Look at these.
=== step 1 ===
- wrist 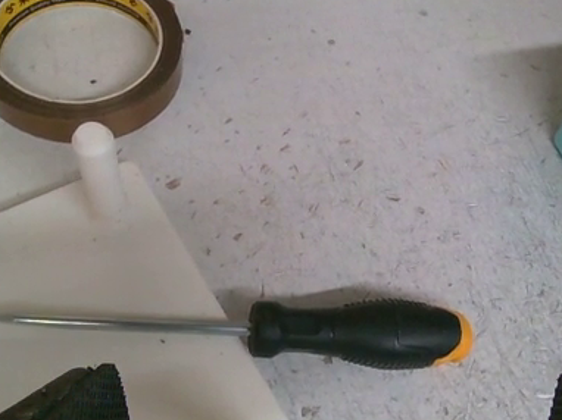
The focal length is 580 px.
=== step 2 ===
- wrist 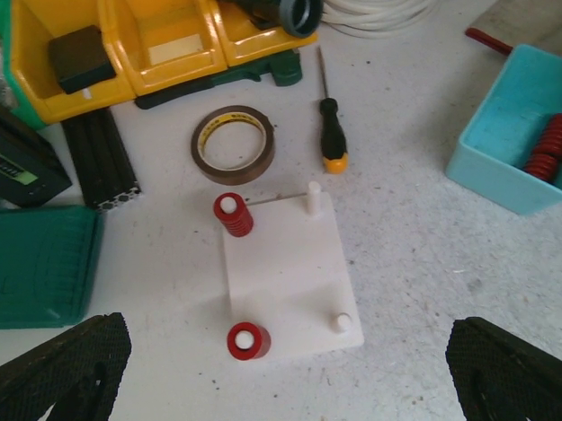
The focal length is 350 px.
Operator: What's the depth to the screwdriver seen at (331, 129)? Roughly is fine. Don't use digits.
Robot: thirty-nine centimetres
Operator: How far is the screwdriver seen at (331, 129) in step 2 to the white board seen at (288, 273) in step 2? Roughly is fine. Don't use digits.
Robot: seventeen centimetres
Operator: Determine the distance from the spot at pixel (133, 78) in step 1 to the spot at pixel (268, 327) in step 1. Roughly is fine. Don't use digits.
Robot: fifteen centimetres
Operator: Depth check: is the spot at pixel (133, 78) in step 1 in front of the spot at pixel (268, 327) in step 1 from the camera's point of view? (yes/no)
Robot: no
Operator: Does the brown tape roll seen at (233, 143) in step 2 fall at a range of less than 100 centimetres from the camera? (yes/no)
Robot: yes
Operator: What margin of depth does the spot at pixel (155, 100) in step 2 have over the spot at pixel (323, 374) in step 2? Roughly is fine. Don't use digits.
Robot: thirteen centimetres
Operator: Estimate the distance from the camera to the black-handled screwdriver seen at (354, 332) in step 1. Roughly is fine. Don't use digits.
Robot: twenty-three centimetres
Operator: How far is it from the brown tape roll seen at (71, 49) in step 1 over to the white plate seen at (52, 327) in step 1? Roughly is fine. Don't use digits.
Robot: fifteen centimetres
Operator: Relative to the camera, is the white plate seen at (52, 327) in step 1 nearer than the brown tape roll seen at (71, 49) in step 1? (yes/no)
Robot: yes
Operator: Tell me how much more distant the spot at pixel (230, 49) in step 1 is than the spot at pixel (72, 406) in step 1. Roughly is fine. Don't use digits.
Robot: twenty-four centimetres
